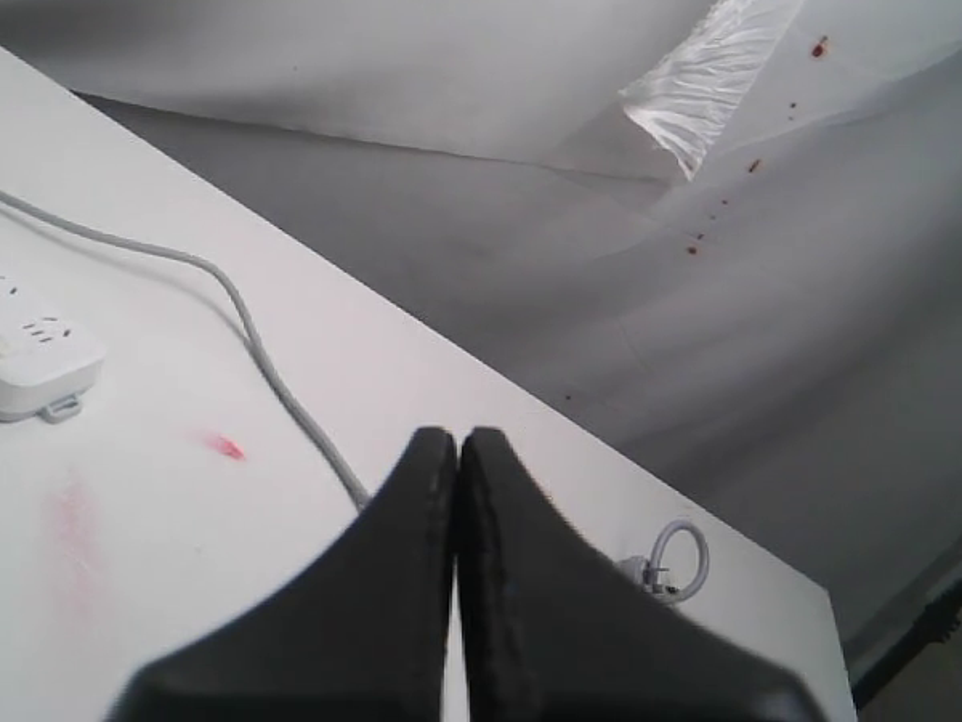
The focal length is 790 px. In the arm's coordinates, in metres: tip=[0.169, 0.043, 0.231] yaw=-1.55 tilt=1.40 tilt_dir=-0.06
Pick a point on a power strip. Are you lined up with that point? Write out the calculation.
Power strip: pixel (2, 352)
Going straight down, the gripper lands: below the picture
Offset right in the picture ≈ -0.138 m
Offset up in the picture ≈ 0.263 m
Picture right, in the arm's axes = (cos(yaw), sin(yaw)) = (cos(-1.55), sin(-1.55)) = (0.021, -1.000)
Picture up, in the arm's axes = (-sin(yaw), cos(yaw)) = (1.000, 0.021)
Move = offset right × picture right + offset up × picture up = -0.138 × (0.021, -1.000) + 0.263 × (1.000, 0.021) = (0.260, 0.144) m
New position = tip + move = (0.169, 0.043) + (0.260, 0.144) = (0.429, 0.187) m
Distance to move = √(0.260² + 0.144²) = 0.297 m
Lined up (within 0.02 m)? 0.297 ≥ 0.02, so no
